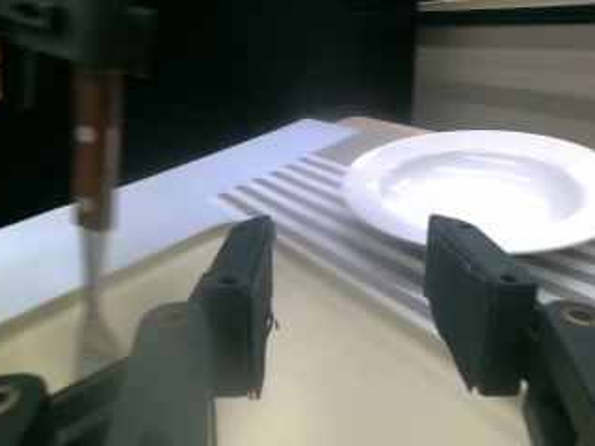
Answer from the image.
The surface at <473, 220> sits 31.4 centimetres from the camera.
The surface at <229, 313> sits 7.1 centimetres from the camera.
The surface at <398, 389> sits 20.0 centimetres from the camera.
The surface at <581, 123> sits 123.4 centimetres from the camera.
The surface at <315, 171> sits 45.0 centimetres from the camera.
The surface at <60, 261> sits 36.6 centimetres from the camera.
